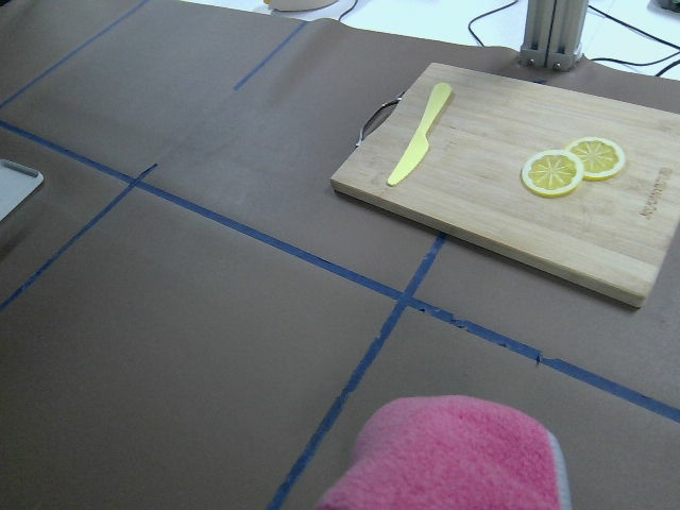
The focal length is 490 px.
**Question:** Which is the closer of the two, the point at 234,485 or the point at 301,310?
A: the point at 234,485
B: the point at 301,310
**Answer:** A: the point at 234,485

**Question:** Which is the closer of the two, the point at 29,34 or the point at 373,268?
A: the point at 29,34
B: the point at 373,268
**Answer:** B: the point at 373,268

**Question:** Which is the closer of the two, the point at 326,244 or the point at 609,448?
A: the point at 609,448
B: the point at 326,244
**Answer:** A: the point at 609,448

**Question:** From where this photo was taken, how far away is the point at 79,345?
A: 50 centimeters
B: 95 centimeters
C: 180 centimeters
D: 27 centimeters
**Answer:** A: 50 centimeters

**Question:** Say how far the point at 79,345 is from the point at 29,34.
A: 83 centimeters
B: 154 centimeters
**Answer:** A: 83 centimeters

